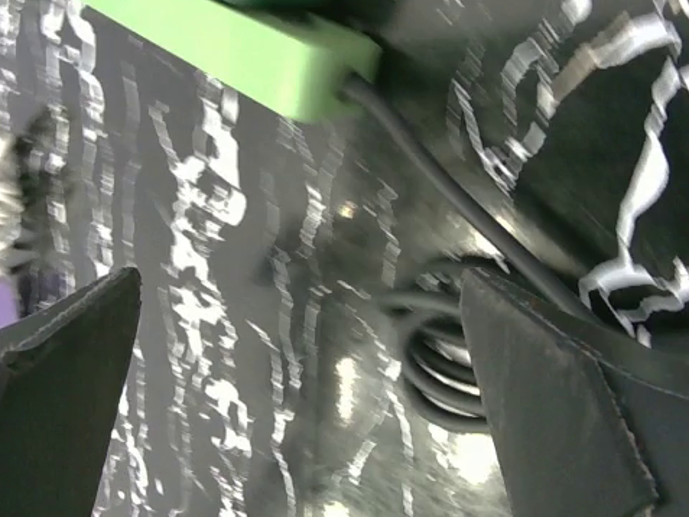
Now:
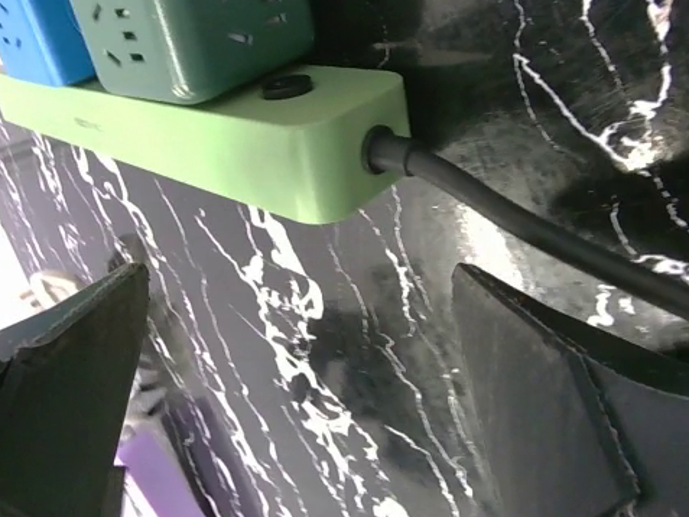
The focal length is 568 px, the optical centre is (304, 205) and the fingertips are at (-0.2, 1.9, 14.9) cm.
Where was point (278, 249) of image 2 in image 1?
[217, 157]
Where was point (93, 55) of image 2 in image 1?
out of view
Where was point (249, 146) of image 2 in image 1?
[264, 47]
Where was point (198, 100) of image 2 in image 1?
[240, 2]
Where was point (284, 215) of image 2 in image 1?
[266, 103]
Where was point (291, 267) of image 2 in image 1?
[225, 177]
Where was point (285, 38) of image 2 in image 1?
out of view
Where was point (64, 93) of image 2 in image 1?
out of view
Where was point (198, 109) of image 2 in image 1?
[234, 9]
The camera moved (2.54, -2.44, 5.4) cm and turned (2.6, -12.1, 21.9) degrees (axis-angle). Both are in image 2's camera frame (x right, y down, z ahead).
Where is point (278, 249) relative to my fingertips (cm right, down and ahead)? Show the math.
Same point in image 1: (217, 157)
Lens distortion: small
Corrected for the turn = (217, 157) rotated by (-2.6, 12.1, -21.9) degrees = (328, 196)
Shift in y = 196 − 249 = -53 px
Pixels from centre = 196 − 205 = -9 px
Depth = (focal length × move down − pixels from centre × move ahead) ÷ shift = (568 × (-2.44) − (-9) × 5.4) ÷ (-53) = (-1385.92 − (-48.6)) ÷ (-53) = -1337.32 ÷ (-53) = 25.2 cm
Right of the camera = (x − centre x) × depth ÷ focal length = (278 − 304) × 25.2 ÷ 568 = -1.2 cm
Down from the camera = (y − centre y) × depth ÷ focal length = (249 − 205) × 25.2 ÷ 568 = 2.0 cm
Offset = (right, down, depth) − fingertips = (-1.2, 2.0, 25.2) − (-0.2, 1.9, 14.9) = (-1.0, 0.1, 10.3) cm
Between the fingers? no
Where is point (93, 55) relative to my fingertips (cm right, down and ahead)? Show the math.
Same point in image 1: out of view, so can't triangulate
Estimated depth ≈ 18.0 cm
Right of the camera = (x − centre x) × depth ÷ focal length = (93 − 304) × 18.0 ÷ 568 = -6.7 cm
Down from the camera = (y − centre y) × depth ÷ focal length = (55 − 205) × 18.0 ÷ 568 = -4.8 cm
Offset = (right, down, depth) − fingertips = (-6.7, -4.8, 18.0) − (-0.2, 1.9, 14.9) = (-6.5, -6.7, 3.1) cm
Between the fingers? no
